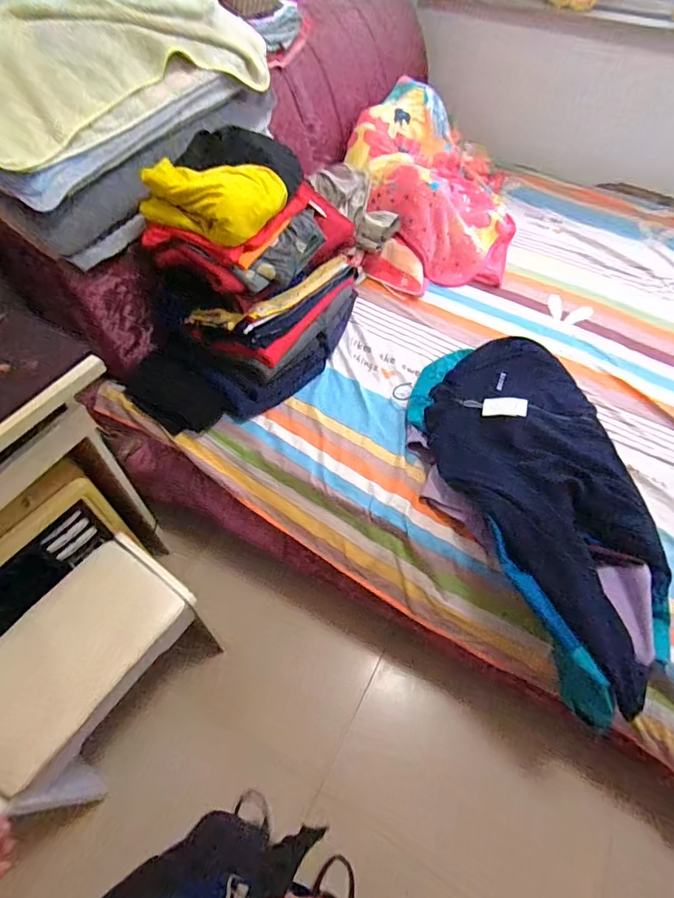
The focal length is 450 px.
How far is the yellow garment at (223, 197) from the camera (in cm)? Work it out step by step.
Edges: (143, 200), (283, 208)
True size ≈ 28.5 cm
Apparent size = √((283 - 143)² + (208 - 200)²) = 140 px
Distance from the camera = focal length × true size / apparent size = 450 × 28.5 / 140 = 91.6 cm
